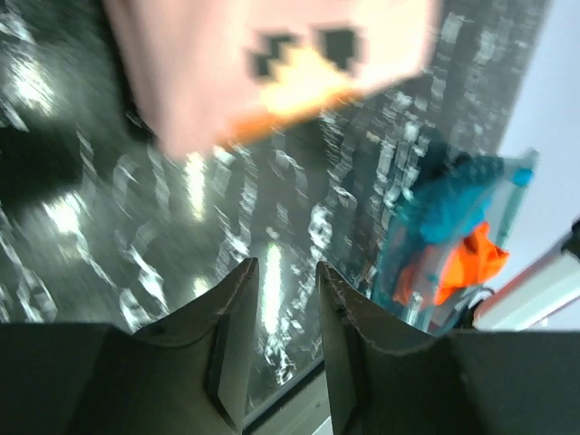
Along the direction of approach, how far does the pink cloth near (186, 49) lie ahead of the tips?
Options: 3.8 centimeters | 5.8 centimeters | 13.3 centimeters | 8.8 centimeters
5.8 centimeters
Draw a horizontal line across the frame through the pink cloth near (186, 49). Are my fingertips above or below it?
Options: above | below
below
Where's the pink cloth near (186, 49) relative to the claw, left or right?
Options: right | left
left
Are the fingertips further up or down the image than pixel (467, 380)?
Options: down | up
up
